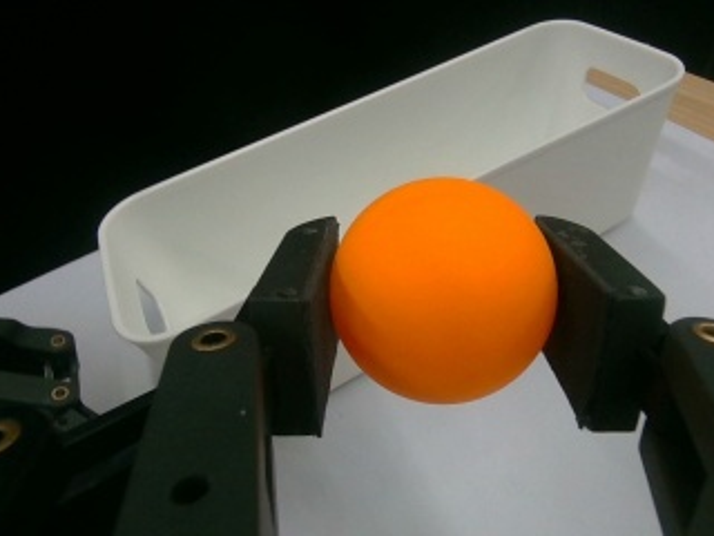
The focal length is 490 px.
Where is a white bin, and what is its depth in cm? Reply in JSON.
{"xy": [498, 119], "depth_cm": 31.1}
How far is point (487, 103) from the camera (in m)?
0.300
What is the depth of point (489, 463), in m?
0.216
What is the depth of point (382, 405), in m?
0.243
